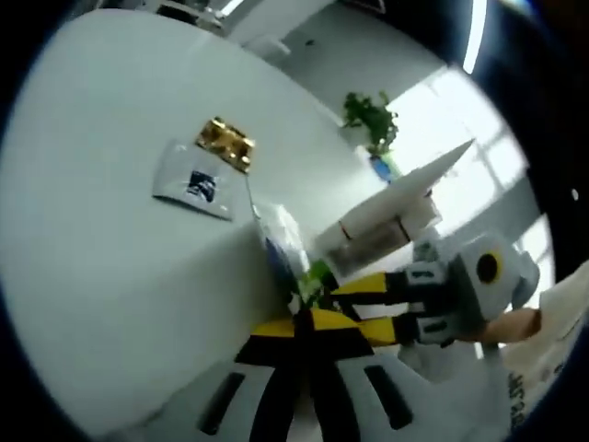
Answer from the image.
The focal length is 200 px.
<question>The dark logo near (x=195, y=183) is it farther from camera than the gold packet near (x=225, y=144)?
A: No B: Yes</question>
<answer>A</answer>
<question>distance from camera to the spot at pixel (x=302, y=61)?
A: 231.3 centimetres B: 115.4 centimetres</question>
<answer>A</answer>
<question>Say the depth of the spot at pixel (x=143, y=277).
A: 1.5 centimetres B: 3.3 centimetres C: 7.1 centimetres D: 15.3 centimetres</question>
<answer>C</answer>
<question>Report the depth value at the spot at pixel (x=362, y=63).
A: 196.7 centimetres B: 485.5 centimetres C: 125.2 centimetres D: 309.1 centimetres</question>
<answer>A</answer>
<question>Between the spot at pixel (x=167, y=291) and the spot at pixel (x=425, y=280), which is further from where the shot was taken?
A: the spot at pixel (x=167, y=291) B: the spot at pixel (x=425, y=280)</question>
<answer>B</answer>
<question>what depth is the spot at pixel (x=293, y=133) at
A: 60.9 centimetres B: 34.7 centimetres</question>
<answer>B</answer>
